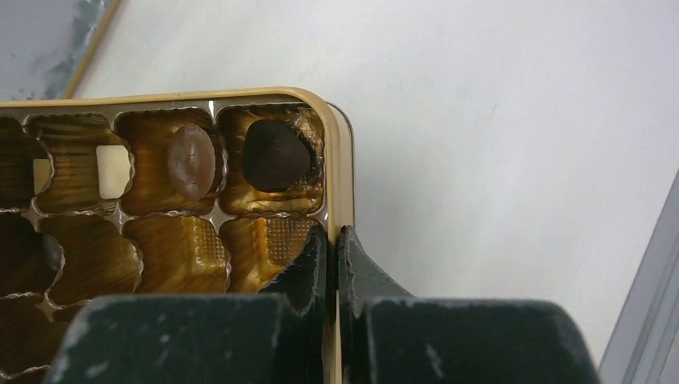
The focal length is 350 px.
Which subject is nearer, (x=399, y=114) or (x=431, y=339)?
(x=431, y=339)

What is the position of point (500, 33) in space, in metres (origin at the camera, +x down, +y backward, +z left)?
(-0.152, -0.326, -0.155)

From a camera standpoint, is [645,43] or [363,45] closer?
[363,45]

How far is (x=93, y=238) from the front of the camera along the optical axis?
175 mm

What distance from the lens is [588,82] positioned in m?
0.321

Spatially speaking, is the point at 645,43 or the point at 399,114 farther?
the point at 645,43

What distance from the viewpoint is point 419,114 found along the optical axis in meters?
0.304

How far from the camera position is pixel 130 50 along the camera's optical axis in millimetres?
299

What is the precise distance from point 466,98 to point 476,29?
0.239 feet

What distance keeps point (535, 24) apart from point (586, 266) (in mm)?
230

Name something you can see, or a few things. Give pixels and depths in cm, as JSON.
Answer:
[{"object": "dark chunk", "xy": [276, 155], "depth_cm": 15.6}, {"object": "brown chunk", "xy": [191, 160], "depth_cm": 16.1}]

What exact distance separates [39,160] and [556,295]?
0.357 meters

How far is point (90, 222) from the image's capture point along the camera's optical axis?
0.174 metres

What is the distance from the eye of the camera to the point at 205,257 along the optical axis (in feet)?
0.662

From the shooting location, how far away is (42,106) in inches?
5.64

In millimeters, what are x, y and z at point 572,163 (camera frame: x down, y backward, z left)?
(-26, -303, -208)

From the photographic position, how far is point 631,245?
0.292 metres

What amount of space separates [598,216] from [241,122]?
0.305 metres
